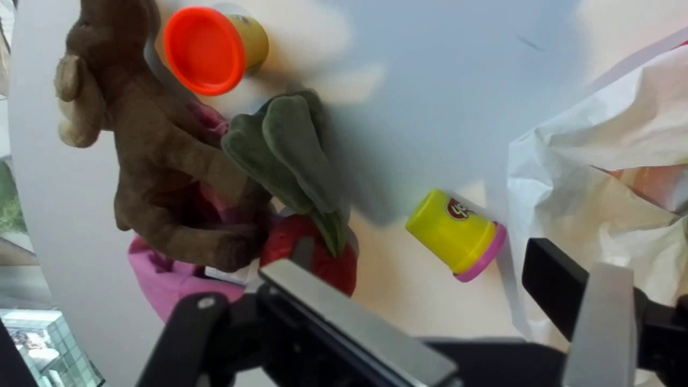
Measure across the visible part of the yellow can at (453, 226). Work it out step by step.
True span: about 6.1 cm
Endpoints: (423, 198), (490, 262)
Span in the image = sqrt((490 - 423)^2 + (262 - 198)^2) = 93 px
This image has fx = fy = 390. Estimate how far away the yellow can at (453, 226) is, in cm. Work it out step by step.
Distance = focal length * true span / span in the image = 390 * 6.1 / 93 = 25.6 cm
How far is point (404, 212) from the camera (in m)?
0.315
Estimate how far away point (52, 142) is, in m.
0.380
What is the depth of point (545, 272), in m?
0.146
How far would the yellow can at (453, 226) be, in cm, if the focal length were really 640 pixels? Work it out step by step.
Distance = focal length * true span / span in the image = 640 * 6.1 / 93 = 42.0 cm
